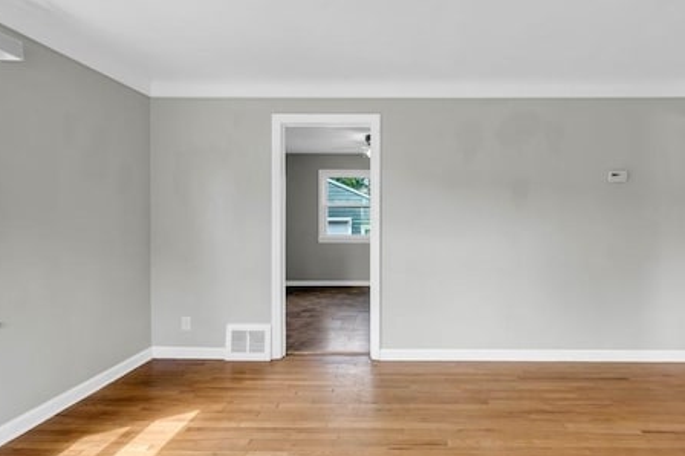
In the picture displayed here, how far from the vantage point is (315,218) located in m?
8.74

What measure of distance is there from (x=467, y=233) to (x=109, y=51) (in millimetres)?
3033

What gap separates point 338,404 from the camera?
10.3 feet

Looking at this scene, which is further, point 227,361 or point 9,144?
point 227,361

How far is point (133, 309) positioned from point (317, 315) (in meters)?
2.48

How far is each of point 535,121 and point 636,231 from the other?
1297 millimetres

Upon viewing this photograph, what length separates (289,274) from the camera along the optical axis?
28.8ft

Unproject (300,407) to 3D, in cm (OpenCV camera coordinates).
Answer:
(-26, 117, 310)

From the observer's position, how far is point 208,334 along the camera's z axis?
14.0ft

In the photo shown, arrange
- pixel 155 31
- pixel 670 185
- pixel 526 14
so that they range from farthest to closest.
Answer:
pixel 670 185, pixel 155 31, pixel 526 14

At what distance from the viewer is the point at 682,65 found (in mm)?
3269

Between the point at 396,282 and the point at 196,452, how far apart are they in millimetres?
2053

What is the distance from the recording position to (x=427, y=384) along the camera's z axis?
3440 millimetres

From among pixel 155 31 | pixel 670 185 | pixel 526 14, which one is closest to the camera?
pixel 526 14

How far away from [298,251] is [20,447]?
6.17 m

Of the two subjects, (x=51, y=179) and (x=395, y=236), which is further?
(x=395, y=236)

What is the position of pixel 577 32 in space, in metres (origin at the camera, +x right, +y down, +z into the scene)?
(1.46, -1.21, 2.76)

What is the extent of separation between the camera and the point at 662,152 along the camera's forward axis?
3.75 metres

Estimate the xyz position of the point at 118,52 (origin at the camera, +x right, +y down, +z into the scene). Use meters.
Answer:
(-1.57, -1.24, 3.51)

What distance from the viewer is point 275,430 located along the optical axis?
2.78 meters

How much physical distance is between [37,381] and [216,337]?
1433mm

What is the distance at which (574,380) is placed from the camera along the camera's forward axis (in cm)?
343
